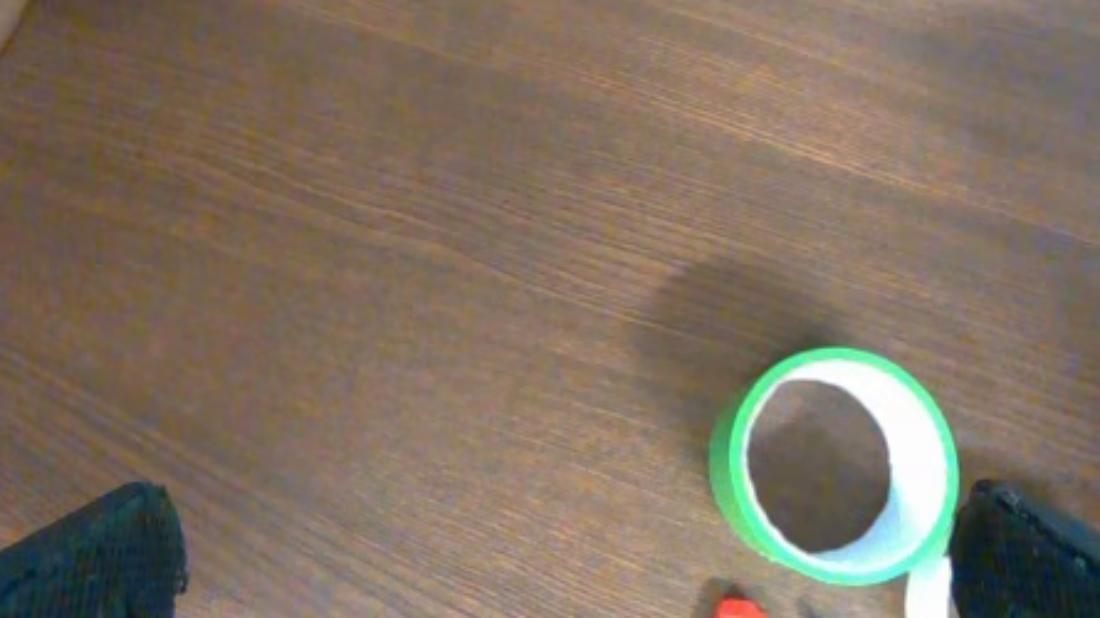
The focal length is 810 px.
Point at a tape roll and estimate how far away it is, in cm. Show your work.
Location: (903, 540)
Edges: (834, 349), (834, 582)
Span in the image = 582 − 349 = 233 px
Physical span ≈ 8.9 cm
Distance from the camera = focal length × physical span / span in the image = 810 × 8.9 / 233 = 30.9 cm
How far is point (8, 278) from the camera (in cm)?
38.9
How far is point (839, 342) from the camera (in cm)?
37.9
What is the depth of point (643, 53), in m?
0.426
